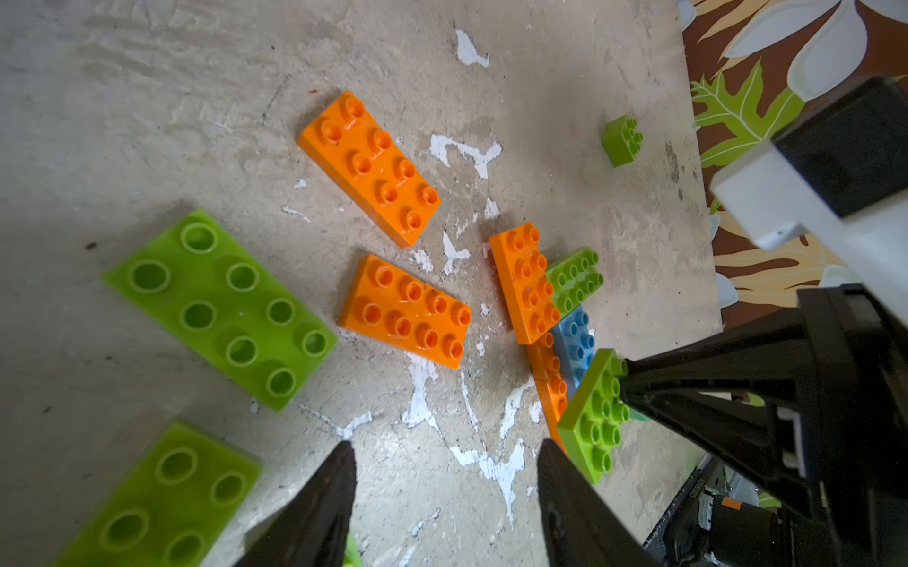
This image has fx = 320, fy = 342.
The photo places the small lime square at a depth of 30 centimetres.
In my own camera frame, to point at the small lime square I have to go up.
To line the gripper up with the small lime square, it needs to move 16 centimetres to the right.
